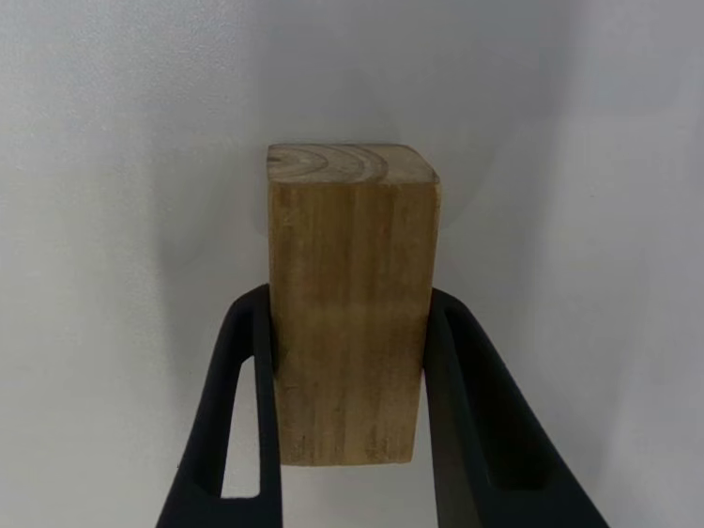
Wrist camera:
Q: Okay, and how long is the arched block? Use centimeters. No need to be exact.
A: I'd say 6 centimetres.
Q: Could you estimate how far the arched block is from the camera? Use centimeters. No need to be exact.
A: Somewhere near 10 centimetres.
Q: I'm about to grab the arched block. How wide is it? Use centimeters. No need to be exact.
A: 3 centimetres wide.
